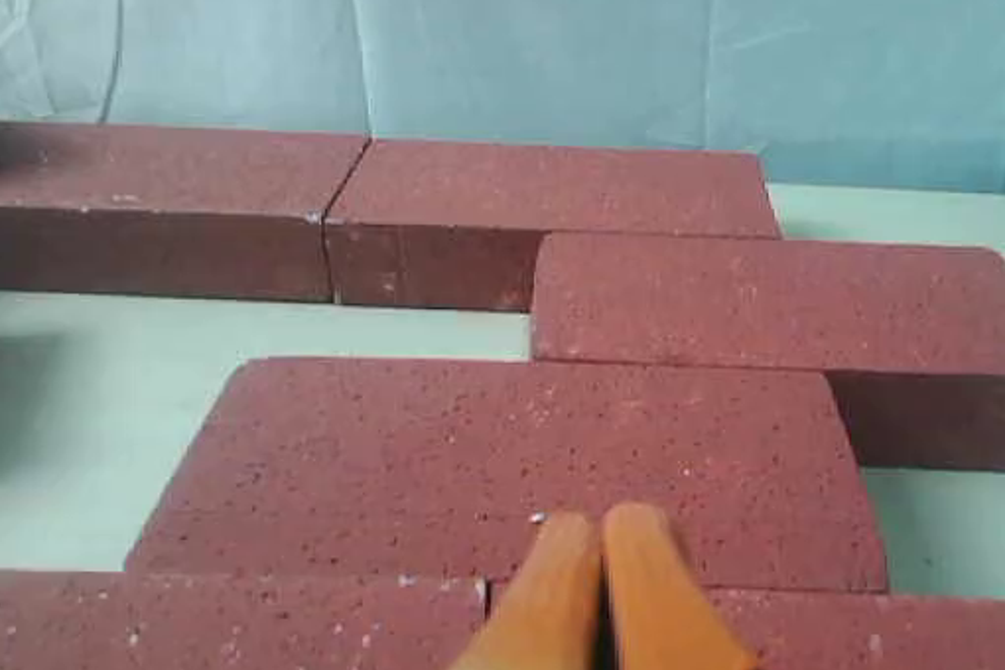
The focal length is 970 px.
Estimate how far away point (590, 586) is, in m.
0.095
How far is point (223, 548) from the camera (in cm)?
30.6
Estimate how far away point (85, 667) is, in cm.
26.2
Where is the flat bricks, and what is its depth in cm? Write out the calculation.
Location: (519, 456)
Opposite edges: (183, 462), (862, 483)
Size in the image = √((862 - 183)² + (483 - 462)²) = 679 px
Actual size ≈ 23.7 cm
Depth = focal length × actual size / size in the image = 970 × 23.7 / 679 = 33.9 cm
